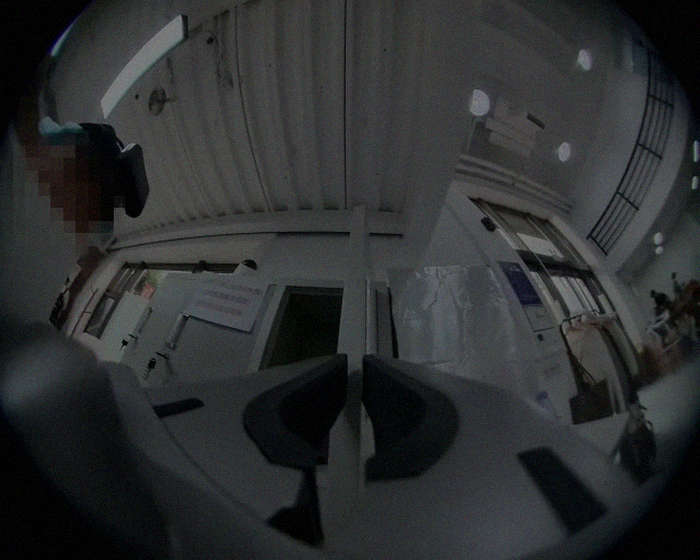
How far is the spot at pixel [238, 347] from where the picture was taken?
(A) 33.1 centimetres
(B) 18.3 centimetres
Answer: A
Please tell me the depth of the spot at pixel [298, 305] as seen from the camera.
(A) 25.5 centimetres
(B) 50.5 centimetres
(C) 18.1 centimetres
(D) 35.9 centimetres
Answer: B
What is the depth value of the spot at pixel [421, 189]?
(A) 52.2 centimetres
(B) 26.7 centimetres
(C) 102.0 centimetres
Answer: C
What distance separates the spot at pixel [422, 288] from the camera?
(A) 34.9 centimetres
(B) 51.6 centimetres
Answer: B
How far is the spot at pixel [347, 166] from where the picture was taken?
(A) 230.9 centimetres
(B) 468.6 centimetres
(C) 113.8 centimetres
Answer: C
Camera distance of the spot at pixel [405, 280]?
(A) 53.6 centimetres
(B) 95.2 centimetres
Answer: A
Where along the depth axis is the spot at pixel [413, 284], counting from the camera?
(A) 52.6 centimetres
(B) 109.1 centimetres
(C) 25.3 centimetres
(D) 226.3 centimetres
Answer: A
